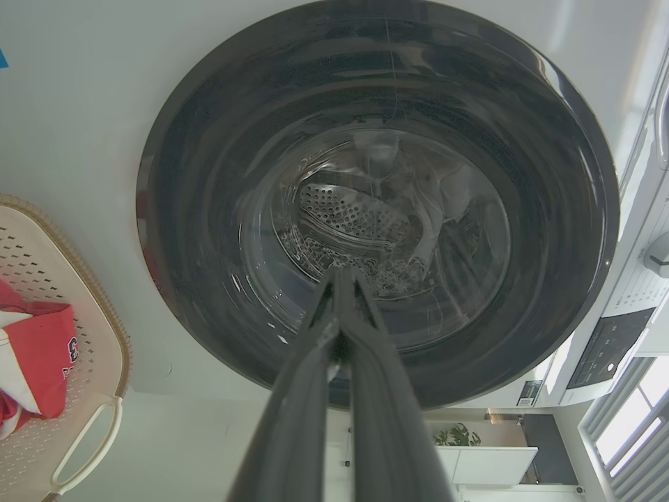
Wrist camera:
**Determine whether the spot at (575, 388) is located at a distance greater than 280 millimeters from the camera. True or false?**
True

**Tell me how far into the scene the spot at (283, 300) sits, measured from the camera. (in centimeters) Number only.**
46.7

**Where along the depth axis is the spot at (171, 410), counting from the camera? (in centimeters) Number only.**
83.2

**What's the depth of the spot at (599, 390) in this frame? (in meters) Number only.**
0.518

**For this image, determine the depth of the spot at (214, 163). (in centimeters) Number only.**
34.5

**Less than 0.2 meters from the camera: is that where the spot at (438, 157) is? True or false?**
False

